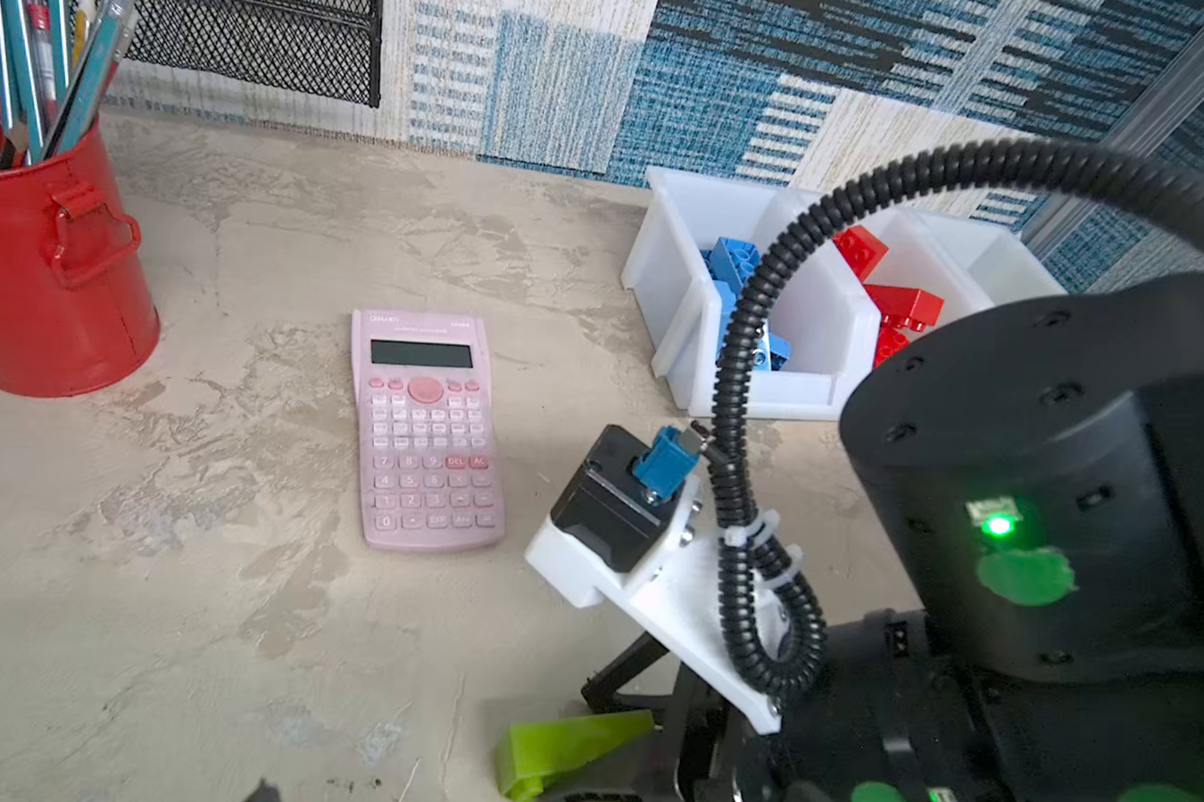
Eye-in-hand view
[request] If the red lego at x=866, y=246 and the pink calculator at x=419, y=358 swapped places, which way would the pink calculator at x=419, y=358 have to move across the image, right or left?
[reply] Right
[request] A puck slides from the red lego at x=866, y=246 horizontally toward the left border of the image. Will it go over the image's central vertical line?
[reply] Yes
